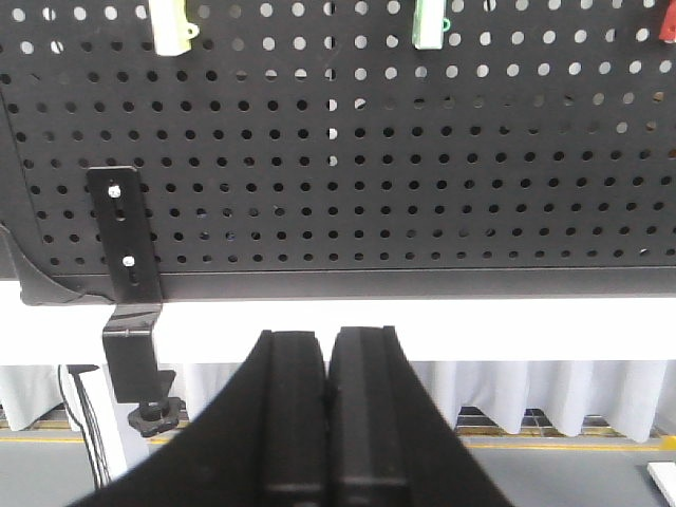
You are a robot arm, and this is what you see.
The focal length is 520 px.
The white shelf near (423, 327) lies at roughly 0.33 meters from the camera.
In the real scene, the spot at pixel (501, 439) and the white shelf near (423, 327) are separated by 1.15 meters, point to point.
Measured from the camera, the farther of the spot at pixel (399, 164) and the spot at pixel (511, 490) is the spot at pixel (511, 490).
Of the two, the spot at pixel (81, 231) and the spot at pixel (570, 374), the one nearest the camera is the spot at pixel (81, 231).
